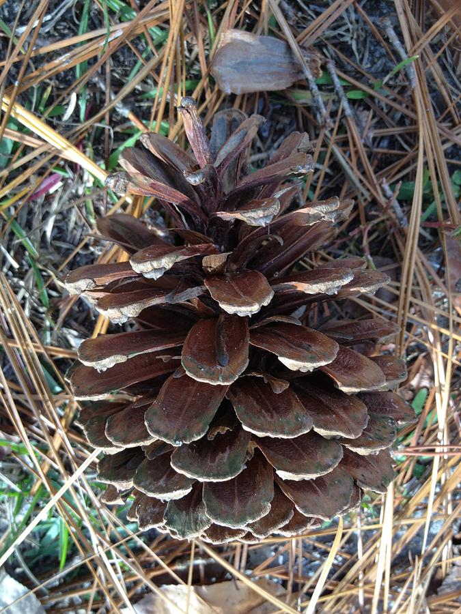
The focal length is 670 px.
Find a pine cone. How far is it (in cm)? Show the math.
Location: (233, 346)
Opposite edges: (192, 101), (261, 537)
Size in pixels = sqrt((261 - 192)^2 + (537 - 101)^2) = 441 px
Real size ≈ 13.2 cm
Distance from the camera = focal length * real size / size in pixels = 670 * 13.2 / 441 = 20.1 cm
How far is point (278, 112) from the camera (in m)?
0.260
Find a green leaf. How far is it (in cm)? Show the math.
Location: (63, 543)
Opposite edges: (61, 570), (63, 520)
Size in pixels = sqrt((63 - 61)^2 + (570 - 520)^2) = 50 px
Real size ≈ 2.0 cm
Distance from the camera = focal length * real size / size in pixels = 670 * 2.0 / 50 = 26.8 cm
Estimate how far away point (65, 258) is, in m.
0.260
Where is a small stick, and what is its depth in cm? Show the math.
Location: (399, 49)
Opposite edges: (383, 17), (415, 86)
Size in pixels = sqrt((415 - 383)^2 + (86 - 17)^2) = 76 px
Real size ≈ 2.9 cm
Distance from the camera = focal length * real size / size in pixels = 670 * 2.9 / 76 = 25.6 cm
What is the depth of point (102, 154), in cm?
25.7
